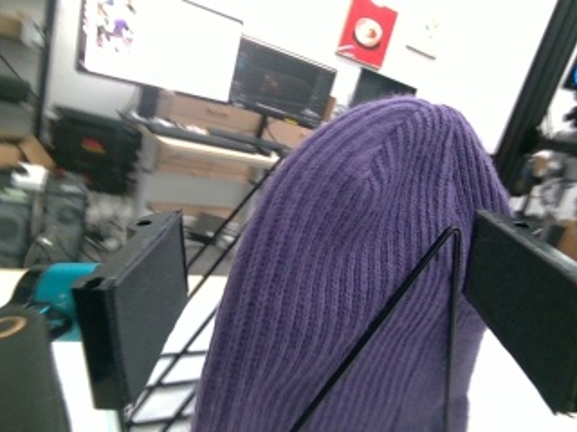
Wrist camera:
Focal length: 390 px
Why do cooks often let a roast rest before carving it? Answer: Resting helps the meat hold on to its juices when it is cut.
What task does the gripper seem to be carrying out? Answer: Handling a purple knitted hat
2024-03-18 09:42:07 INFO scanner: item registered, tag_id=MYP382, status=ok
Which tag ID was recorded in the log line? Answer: MYP382
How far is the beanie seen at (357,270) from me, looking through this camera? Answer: 0.164 metres
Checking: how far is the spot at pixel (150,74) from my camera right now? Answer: 1.571 metres
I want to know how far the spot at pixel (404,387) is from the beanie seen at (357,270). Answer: 0.085 metres
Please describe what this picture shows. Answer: A purple ribbed knit item that looks like a beanie sits between two black gripper jaws, with a cluttered workspace and monitors behind it.
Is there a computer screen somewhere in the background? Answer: Yes, there is.
